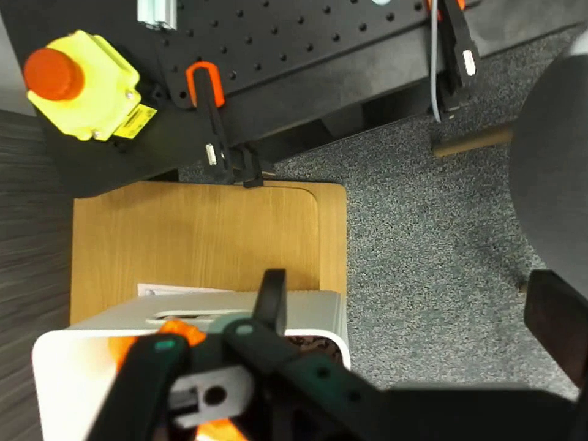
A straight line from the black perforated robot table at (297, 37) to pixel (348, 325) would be 946 millimetres long.
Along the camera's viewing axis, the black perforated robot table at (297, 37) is 410 millimetres out.
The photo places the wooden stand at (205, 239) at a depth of 561 millimetres.
